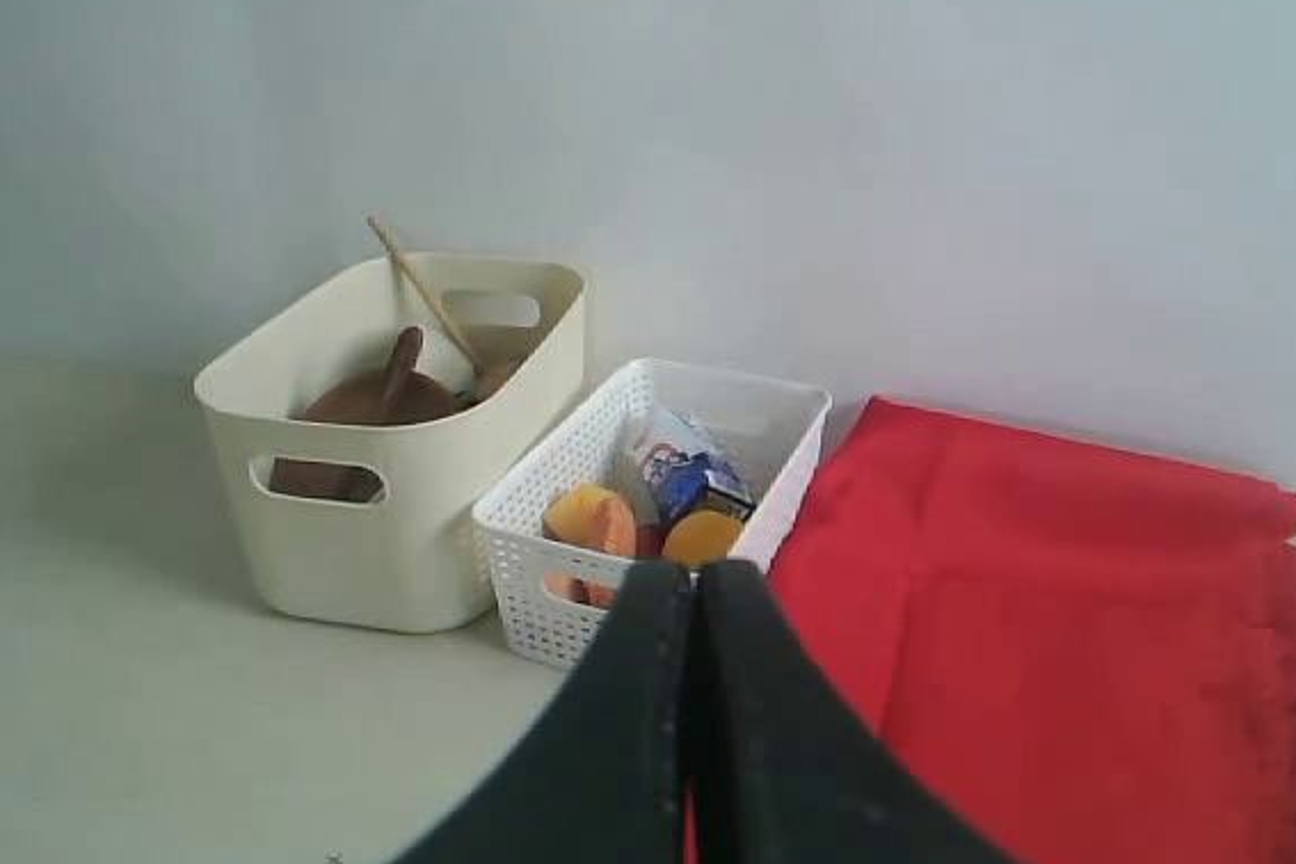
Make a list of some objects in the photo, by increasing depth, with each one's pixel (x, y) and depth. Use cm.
- white plastic basket: [405, 561], 62.4 cm
- orange toy food: [613, 531], 64.4 cm
- orange toy food: [570, 520], 66.5 cm
- blue and white package: [677, 460], 70.2 cm
- white plastic basket: [771, 430], 75.0 cm

